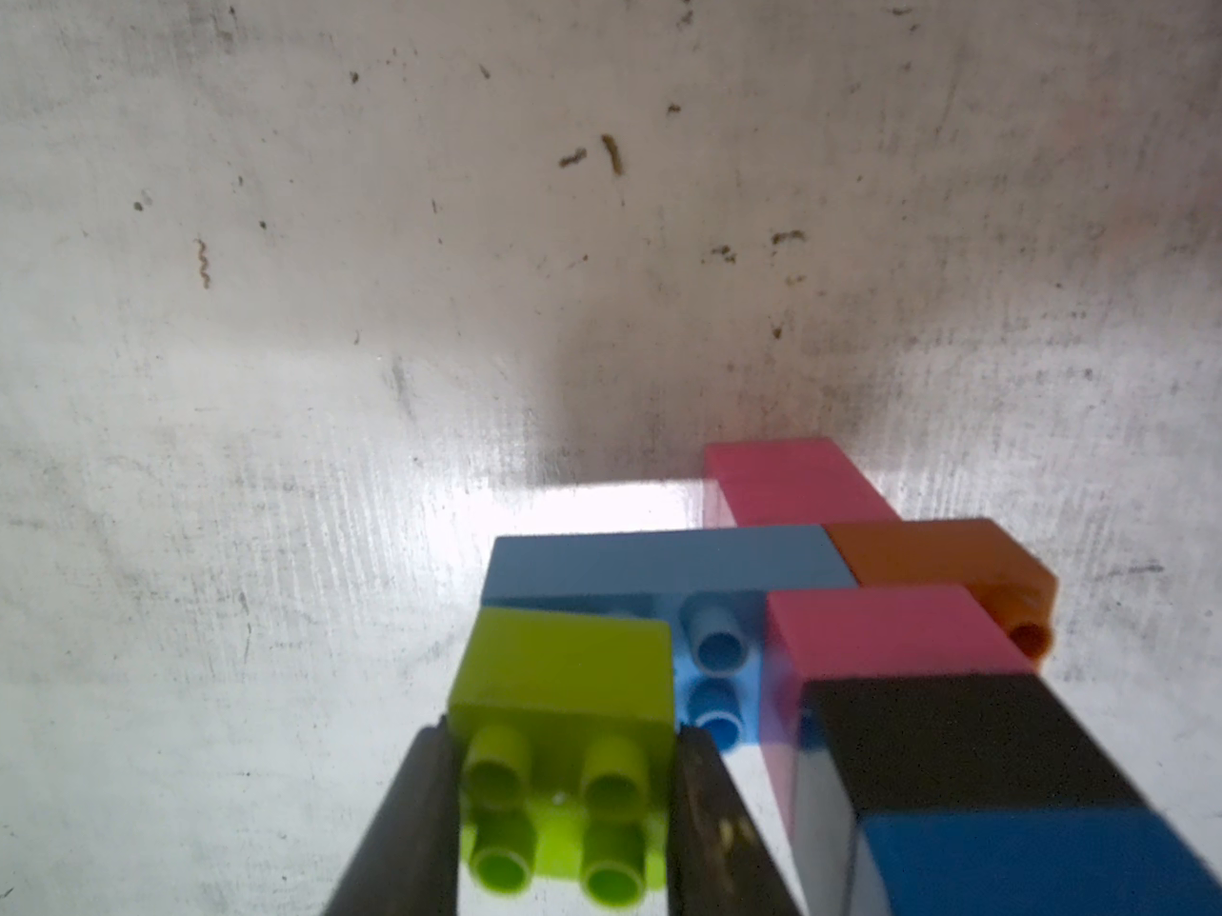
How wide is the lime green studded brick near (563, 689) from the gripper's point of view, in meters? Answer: 0.028 meters.
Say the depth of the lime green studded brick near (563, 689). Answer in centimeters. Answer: 8.8 centimeters.
